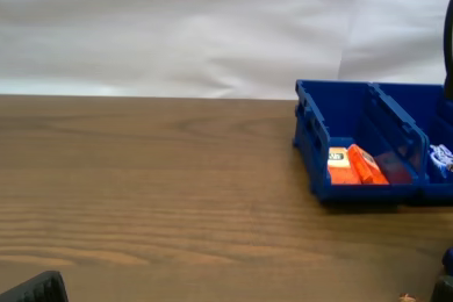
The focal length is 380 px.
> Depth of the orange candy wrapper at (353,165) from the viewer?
410 mm
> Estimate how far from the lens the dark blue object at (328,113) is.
503 mm
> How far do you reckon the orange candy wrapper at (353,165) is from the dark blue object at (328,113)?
115 mm
